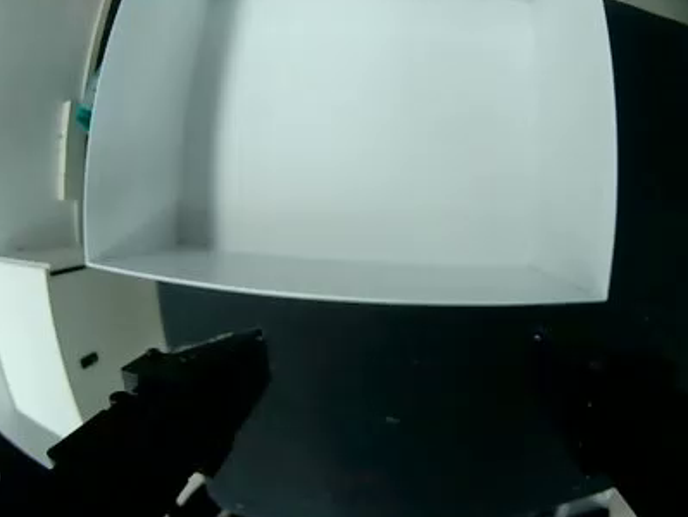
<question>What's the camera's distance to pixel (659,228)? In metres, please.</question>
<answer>0.30 m</answer>
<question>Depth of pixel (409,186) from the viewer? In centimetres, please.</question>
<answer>33 cm</answer>
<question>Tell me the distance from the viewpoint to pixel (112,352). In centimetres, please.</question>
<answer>76 cm</answer>
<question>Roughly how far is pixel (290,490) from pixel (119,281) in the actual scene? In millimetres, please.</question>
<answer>595 mm</answer>
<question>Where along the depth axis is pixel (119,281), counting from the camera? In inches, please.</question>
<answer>29 in</answer>
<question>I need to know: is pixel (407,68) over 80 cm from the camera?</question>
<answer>No</answer>
